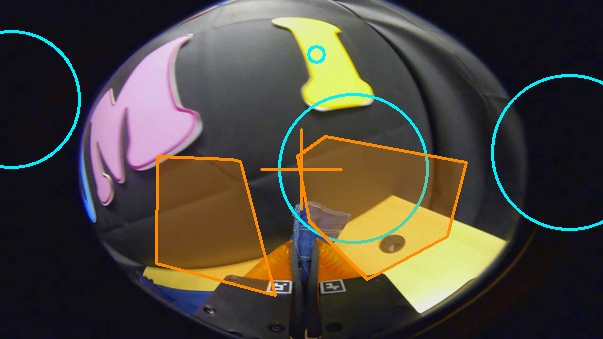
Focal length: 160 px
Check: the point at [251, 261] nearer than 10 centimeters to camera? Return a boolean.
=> false
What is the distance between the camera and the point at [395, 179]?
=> The point at [395, 179] sits about 40.4 centimeters away.
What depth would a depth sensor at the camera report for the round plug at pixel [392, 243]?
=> It's roughly 29.8 centimeters from the lens.
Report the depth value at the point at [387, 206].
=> I'd estimate 43.8 centimeters.
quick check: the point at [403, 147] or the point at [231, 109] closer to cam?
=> That's the point at [231, 109].
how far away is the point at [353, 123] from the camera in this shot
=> Maybe 28.9 centimeters.
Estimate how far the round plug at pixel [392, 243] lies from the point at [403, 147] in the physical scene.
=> Looks like 31.0 centimeters.
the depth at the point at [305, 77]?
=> The depth is 23.0 centimeters.
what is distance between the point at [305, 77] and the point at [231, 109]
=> About 15.1 centimeters, straight-line.
